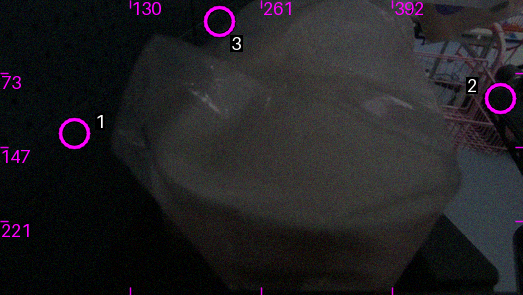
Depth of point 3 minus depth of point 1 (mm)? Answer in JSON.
{"value_mm": 375}

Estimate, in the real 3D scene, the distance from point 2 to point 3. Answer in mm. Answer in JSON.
{"value_mm": 707}

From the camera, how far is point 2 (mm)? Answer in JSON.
{"value_mm": 631}

